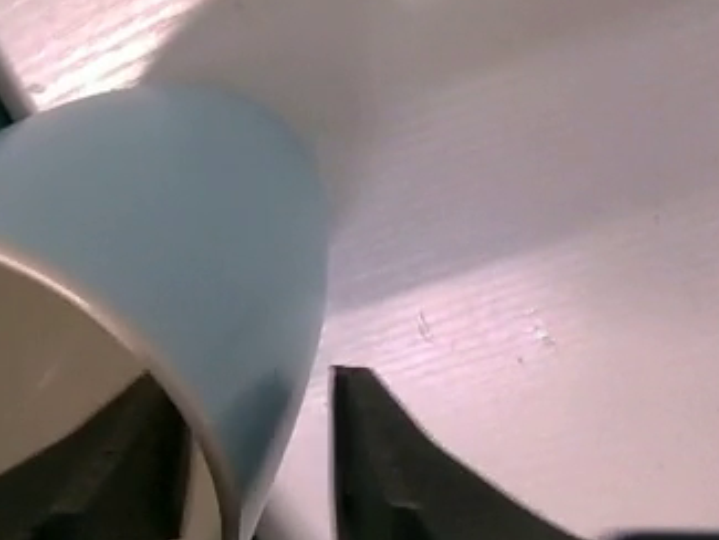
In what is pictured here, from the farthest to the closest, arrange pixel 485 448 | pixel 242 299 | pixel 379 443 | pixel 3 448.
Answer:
pixel 485 448
pixel 3 448
pixel 242 299
pixel 379 443

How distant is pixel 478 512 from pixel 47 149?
0.298ft

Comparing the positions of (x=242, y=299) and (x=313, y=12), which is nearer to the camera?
(x=242, y=299)

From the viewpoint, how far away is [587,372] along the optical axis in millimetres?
211

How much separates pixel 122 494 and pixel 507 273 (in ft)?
0.407

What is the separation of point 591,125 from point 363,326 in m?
0.073

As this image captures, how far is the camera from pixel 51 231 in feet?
0.365

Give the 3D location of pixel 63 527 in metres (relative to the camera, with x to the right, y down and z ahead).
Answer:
(-0.027, 0.024, 0.078)

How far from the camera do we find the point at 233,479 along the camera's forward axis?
11.8 cm

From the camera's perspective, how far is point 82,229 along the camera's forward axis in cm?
11.4

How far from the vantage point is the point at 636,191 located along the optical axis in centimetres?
18.8

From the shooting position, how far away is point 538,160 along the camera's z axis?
18.9cm

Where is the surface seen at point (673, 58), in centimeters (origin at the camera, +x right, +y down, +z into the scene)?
(6.1, -4.1, 17.4)

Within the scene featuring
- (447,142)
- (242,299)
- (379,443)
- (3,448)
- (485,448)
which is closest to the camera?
(379,443)

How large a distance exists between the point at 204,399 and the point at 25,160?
0.049 m

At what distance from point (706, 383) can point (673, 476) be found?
29 millimetres

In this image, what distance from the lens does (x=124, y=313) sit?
107 millimetres

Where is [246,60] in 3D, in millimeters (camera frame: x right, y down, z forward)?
(-25, -46, 191)

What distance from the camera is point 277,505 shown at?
25.2 centimetres

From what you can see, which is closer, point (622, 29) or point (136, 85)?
point (622, 29)

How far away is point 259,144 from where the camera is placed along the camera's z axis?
0.177 meters

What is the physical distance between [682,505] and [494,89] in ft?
0.385

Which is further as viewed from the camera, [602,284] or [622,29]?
[602,284]
